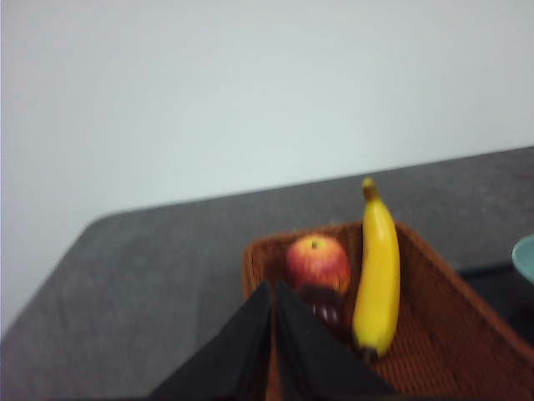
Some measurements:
Prompt: From this photo, how wide is the yellow banana?
Response: 0.036 m

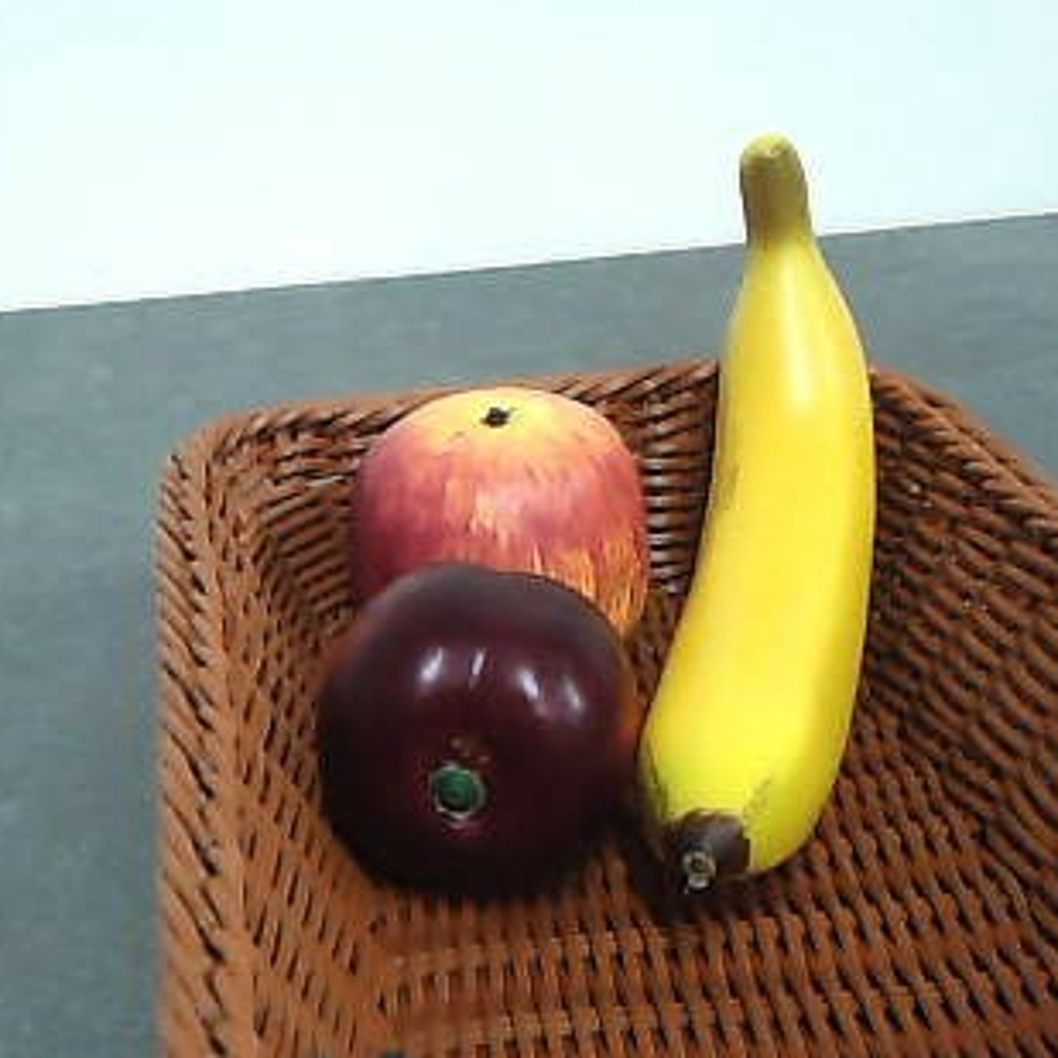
Prompt: From this photo, how wide is the dark red round fruit?
Response: 0.061 m

